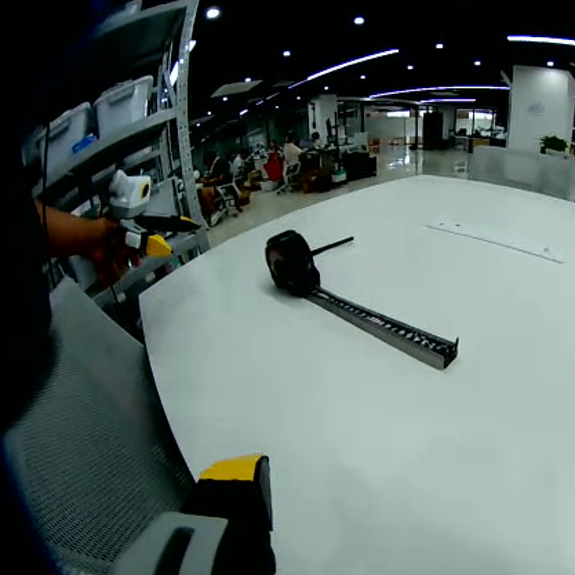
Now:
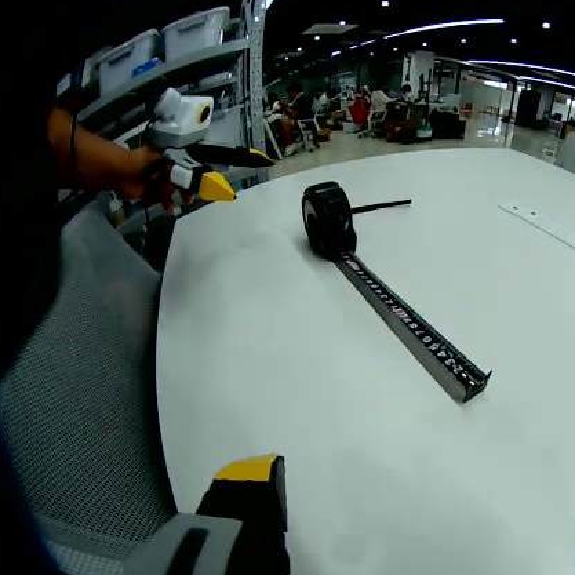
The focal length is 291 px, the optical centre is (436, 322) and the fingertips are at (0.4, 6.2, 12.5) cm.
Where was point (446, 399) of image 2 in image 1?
[427, 369]
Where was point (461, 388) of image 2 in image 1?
[440, 358]
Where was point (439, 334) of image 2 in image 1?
[409, 326]
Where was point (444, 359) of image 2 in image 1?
[420, 342]
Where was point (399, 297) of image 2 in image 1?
[369, 309]
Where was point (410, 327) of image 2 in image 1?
[385, 327]
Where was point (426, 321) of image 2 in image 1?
[396, 320]
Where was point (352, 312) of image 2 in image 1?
[331, 330]
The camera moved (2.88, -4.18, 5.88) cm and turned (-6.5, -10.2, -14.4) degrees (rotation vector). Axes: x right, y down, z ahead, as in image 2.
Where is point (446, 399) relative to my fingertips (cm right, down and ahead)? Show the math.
Match in image 1: (427, 369)
Lens distortion: small
Without the rotation = (427, 369) rotated by (6.5, 10.2, 14.4) degrees = (471, 339)
Disparity in y = 339 - 399 = -60 px
Pixels from centre = 339 - 322 = 17 px
Depth = (focal length * move down - pixels from centre * move ahead) / disparity = (291 * (-4.18) - 17 * 5.88) / (-60) = (-1216.38 - 99.96) / (-60) = -1316.34 / (-60) = 21.9 cm
Right of the camera = (x - centre x) * depth / focal length = (446 - 436) * 21.9 / 291 = 0.8 cm
Down from the camera = (y - centre y) * depth / focal length = (399 - 322) * 21.9 / 291 = 5.8 cm
Offset = (right, down, depth) - fingertips = (0.8, 5.8, 21.9) - (0.4, 6.2, 12.5) = (0.4, -0.4, 9.4) cm
Between the fingers? no
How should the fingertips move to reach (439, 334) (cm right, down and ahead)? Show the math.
Match in image 1: (409, 326)
Lens distortion: small
Without the rotation = (409, 326) rotated by (6.5, 10.2, 14.4) degrees = (464, 293)
Disparity in y = 293 - 334 = -41 px
Pixels from centre = 293 - 322 = -29 px
Depth = (focal length * move down - pixels from centre * move ahead) / disparity = (291 * (-4.18) - (-29) * 5.88) / (-41) = (-1216.38 - (-170.52)) / (-41) = -1045.86 / (-41) = 25.5 cm
Right of the camera = (x - centre x) * depth / focal length = (439 - 436) * 25.5 / 291 = 0.3 cm
Down from the camera = (y - centre y) * depth / focal length = (334 - 322) * 25.5 / 291 = 1.1 cm
Offset = (right, down, depth) - fingertips = (0.3, 1.1, 25.5) - (0.4, 6.2, 12.5) = (-0.1, -5.1, 13.0) cm
Between the fingers? no
